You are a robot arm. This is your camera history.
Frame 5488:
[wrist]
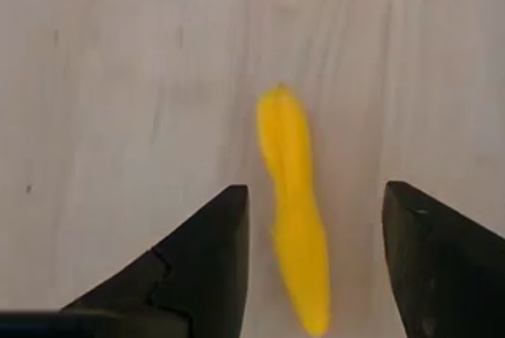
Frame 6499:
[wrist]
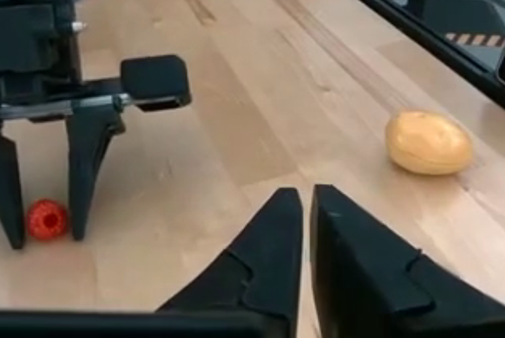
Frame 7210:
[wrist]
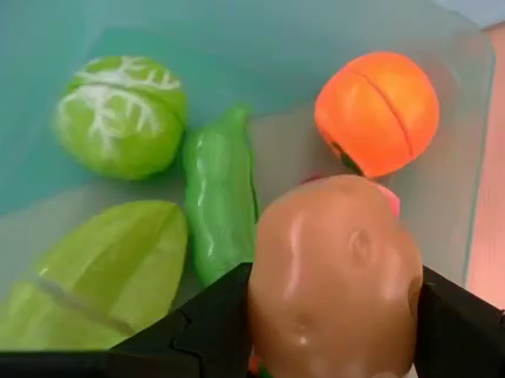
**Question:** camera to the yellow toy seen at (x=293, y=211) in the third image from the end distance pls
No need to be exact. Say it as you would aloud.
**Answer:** Six inches

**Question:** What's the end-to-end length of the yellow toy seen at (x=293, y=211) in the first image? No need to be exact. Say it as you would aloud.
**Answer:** Three inches

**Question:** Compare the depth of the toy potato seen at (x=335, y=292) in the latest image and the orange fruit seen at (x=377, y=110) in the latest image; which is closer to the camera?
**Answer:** The toy potato

